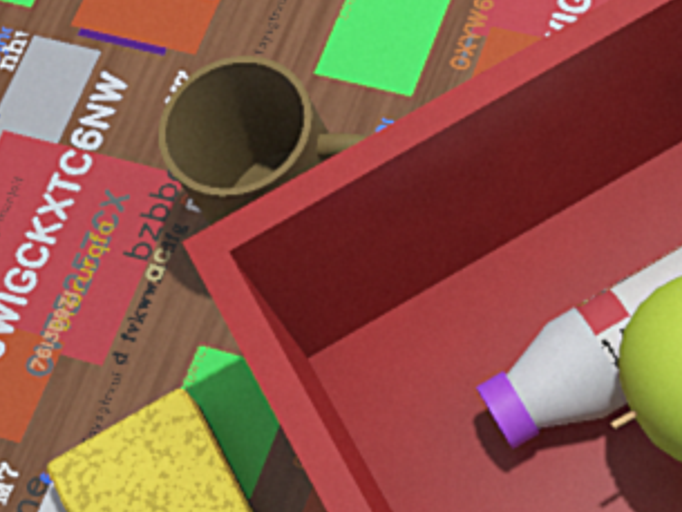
How long would a straight line from the surface at (472,450) to the surface at (325,452) be?
Options: 0.25 metres | 0.13 metres
0.13 metres
What is the direct line distance between the surface at (273,19) and the surface at (470,95)?
Options: 0.21 metres | 0.33 metres | 0.08 metres | 0.13 metres
0.21 metres
Would you say the surface at (273,19) sits under 0.5 metres away from the camera?
Options: Yes | No
No
Calculate the distance from the surface at (475,381) to the surface at (593,269).
Options: 0.04 metres | 0.07 metres | 0.14 metres
0.07 metres
